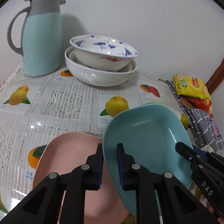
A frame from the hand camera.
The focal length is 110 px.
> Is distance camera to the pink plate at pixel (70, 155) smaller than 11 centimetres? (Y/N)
N
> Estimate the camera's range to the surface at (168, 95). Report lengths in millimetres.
367 millimetres
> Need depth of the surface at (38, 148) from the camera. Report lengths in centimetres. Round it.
14 centimetres
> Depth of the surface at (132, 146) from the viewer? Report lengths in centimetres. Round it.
14 centimetres
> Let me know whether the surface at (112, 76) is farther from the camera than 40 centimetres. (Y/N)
N
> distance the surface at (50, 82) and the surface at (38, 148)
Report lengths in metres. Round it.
0.17 metres
